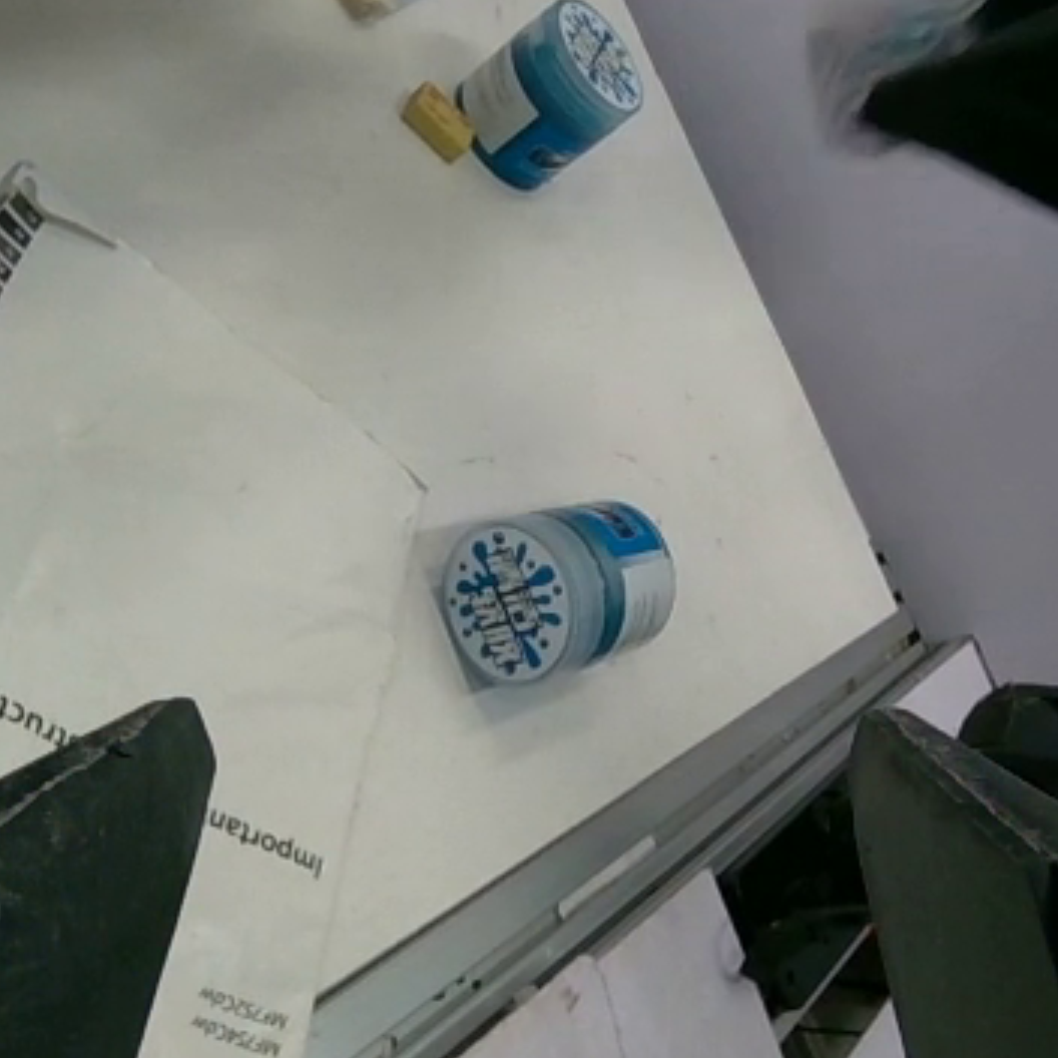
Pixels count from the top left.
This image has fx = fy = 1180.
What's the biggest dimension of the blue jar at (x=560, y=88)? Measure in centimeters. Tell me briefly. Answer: About 9.2 cm, I think.
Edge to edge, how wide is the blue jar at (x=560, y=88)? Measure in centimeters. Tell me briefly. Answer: The blue jar at (x=560, y=88): about 6.0 cm.
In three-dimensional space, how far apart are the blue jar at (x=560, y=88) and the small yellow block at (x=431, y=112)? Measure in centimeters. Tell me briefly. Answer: Best guess: 6.2 cm.
